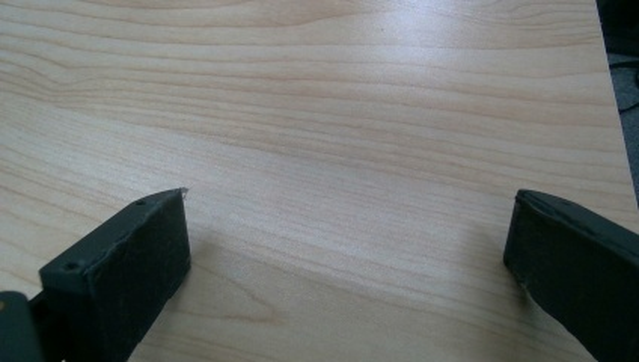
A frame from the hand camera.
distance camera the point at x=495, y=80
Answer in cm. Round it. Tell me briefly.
12 centimetres or so.
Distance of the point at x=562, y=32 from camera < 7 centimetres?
No
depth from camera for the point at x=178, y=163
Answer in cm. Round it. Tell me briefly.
Maybe 11 centimetres.
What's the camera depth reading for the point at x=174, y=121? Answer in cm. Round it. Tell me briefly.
12 centimetres.
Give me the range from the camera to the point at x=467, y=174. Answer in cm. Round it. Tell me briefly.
About 11 centimetres from the camera.
